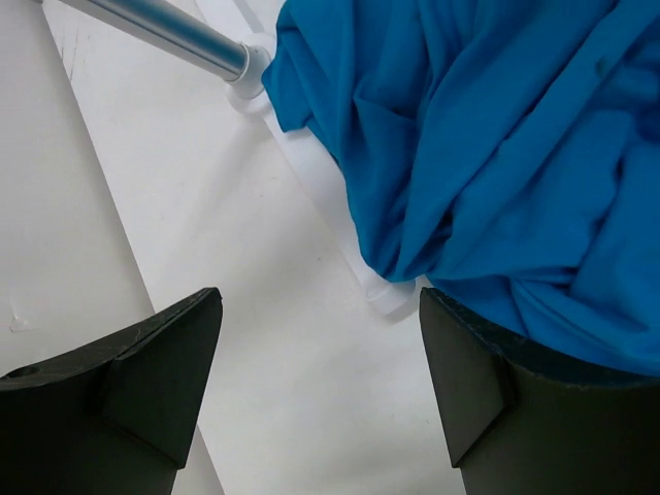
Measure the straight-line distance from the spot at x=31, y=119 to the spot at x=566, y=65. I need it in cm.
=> Around 48.8 cm.
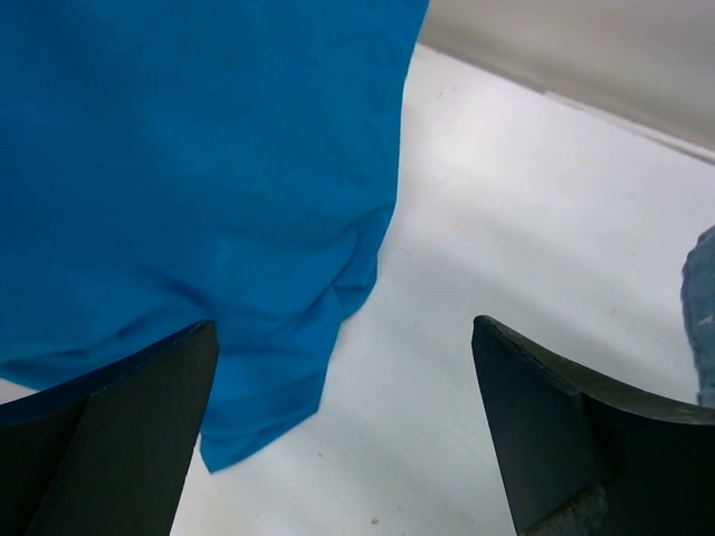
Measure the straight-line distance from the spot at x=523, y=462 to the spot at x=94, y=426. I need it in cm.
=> Around 9.3 cm.
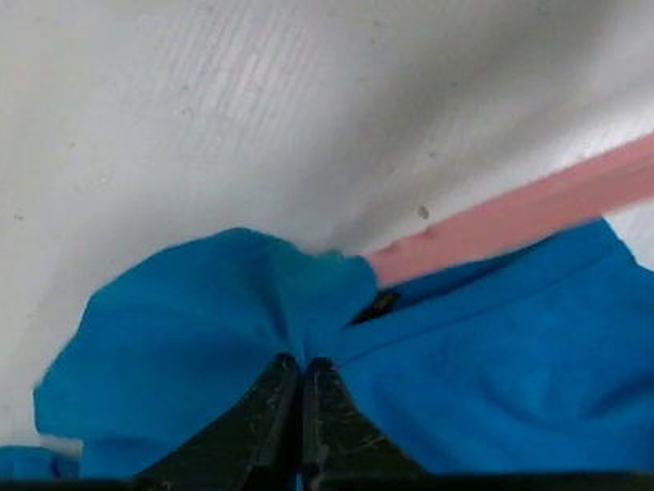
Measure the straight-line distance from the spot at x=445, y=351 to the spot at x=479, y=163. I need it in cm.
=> Around 8.2 cm.
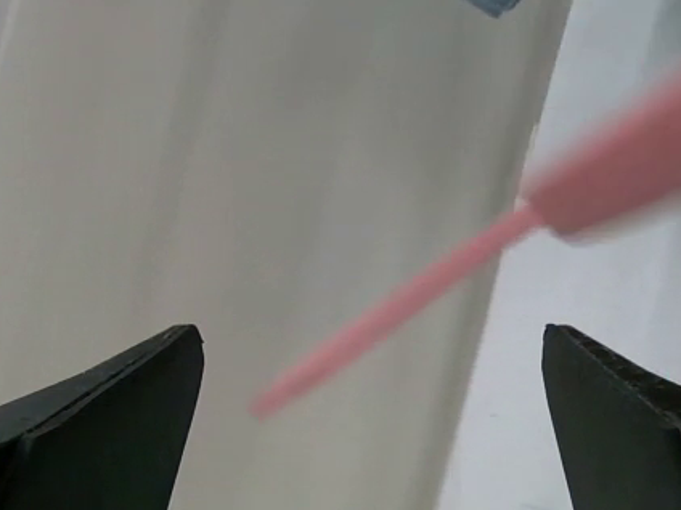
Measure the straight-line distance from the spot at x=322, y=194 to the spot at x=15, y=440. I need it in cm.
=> Around 61.7 cm.
